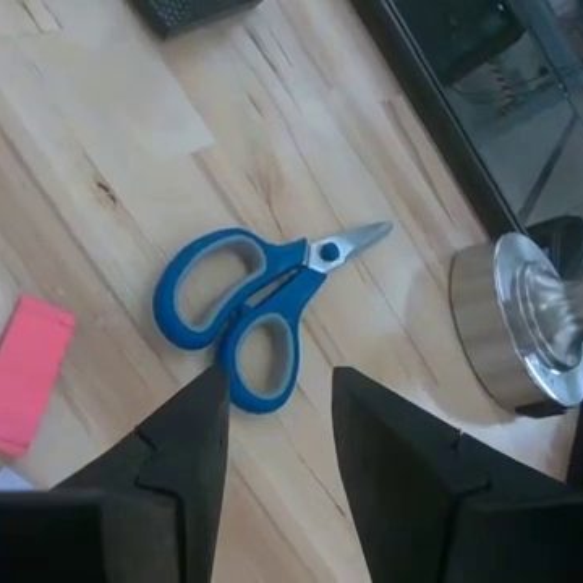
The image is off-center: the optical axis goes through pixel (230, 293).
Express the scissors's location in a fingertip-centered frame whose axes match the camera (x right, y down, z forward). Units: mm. (23, -35, 144)
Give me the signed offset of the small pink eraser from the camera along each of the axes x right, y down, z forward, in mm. (-65, 30, 156)
